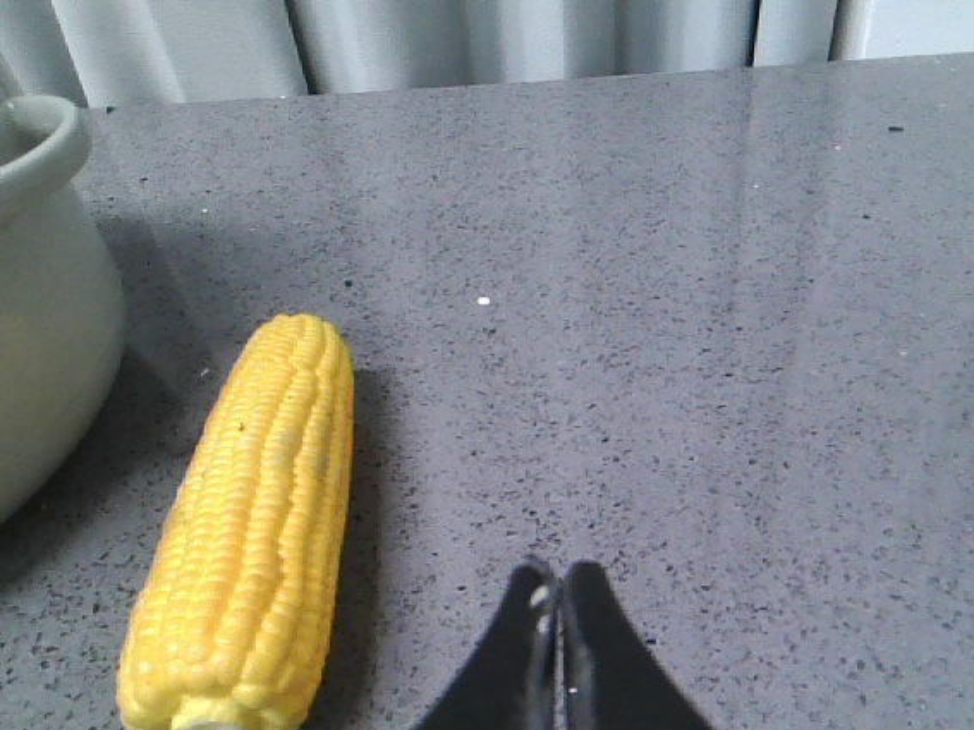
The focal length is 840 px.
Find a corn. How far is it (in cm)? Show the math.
Position in the image: (248, 526)
Endpoints: (168, 517), (340, 558)
Span in the image = √((340 - 168)² + (558 - 517)²) = 177 px
Real span ≈ 4.7 cm
Distance = focal length · real span / span in the image = 840 · 4.7 / 177 = 22.3 cm
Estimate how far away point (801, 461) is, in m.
0.296
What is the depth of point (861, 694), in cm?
23.0
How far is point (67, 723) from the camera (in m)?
0.235
